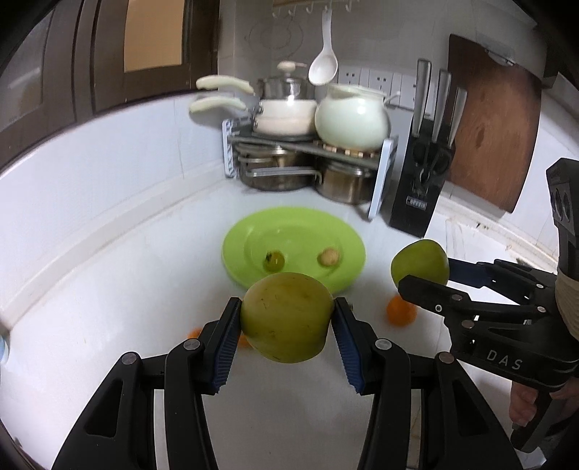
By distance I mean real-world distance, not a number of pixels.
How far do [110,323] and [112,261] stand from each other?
142 millimetres

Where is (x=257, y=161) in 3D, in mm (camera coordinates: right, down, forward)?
(-64, -183, 457)

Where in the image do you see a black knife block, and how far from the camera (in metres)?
[416, 195], 0.361 metres

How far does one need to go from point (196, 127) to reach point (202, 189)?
0.525 feet

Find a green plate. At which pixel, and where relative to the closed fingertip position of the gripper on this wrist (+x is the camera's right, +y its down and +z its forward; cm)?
[246,239], offset (-6.5, -4.4, 22.7)

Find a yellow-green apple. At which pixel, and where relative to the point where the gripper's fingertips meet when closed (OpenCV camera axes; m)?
[286, 311], offset (0.000, -0.006, -0.036)

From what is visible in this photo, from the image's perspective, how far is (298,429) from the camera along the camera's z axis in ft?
0.505

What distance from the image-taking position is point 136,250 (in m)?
0.340

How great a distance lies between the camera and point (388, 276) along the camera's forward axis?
12.36 inches

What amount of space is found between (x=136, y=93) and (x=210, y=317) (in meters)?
0.493

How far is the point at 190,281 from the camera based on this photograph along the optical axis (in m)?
0.296

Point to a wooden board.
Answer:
[492,119]

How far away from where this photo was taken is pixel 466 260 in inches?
13.54

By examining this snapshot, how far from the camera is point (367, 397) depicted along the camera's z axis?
17.6 cm

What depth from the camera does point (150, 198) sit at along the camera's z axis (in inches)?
16.15

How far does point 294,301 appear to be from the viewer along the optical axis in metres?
0.097

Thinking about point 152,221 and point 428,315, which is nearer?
point 428,315

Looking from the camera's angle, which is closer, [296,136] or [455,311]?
[455,311]

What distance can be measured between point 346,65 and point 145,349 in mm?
706

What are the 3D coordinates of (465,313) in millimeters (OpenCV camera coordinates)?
(95, 37, 86)

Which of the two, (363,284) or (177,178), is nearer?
(363,284)

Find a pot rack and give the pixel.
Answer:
[308, 148]
